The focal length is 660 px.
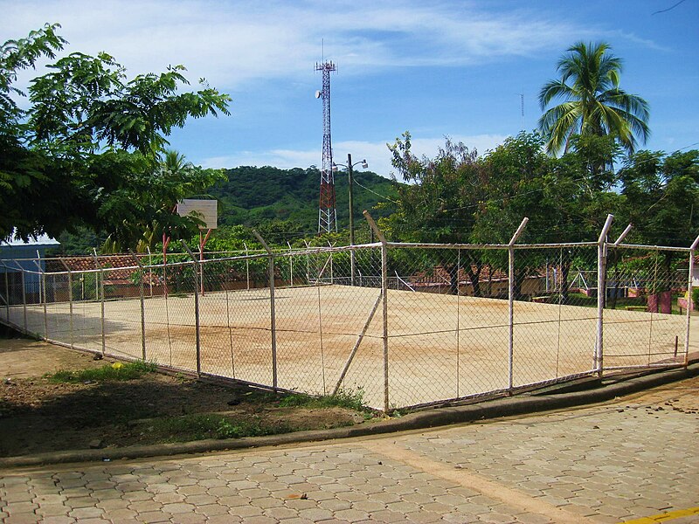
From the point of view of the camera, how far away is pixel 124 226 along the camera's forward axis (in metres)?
8.16

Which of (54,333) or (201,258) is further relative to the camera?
(201,258)

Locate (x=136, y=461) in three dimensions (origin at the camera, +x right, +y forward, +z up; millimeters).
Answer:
(-1998, 6199, -1875)

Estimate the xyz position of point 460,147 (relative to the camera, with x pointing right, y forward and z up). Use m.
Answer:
(6.14, 36.38, 6.33)

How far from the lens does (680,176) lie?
81.7 ft

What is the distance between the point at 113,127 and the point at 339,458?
200 inches

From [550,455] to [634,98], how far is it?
31.2m

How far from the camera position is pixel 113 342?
15234 mm

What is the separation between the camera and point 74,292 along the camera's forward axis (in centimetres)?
2575

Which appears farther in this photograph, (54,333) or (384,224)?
(384,224)

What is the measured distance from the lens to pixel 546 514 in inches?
191

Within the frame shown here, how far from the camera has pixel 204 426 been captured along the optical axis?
7.13m

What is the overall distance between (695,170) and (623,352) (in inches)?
596

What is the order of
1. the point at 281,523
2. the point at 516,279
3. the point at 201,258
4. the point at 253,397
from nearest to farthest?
1. the point at 281,523
2. the point at 253,397
3. the point at 516,279
4. the point at 201,258

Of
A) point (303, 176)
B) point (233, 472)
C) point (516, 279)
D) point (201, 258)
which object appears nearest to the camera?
point (233, 472)

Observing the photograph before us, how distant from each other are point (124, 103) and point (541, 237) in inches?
865

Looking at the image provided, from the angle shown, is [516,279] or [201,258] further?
[201,258]

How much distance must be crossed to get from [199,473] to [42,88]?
521 cm

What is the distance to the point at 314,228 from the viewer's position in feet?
191

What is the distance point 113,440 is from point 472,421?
397cm

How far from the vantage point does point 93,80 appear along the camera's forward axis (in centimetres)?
820

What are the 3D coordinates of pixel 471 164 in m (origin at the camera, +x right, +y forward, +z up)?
(6.37, 34.50, 5.09)

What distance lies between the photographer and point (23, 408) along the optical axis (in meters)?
8.61
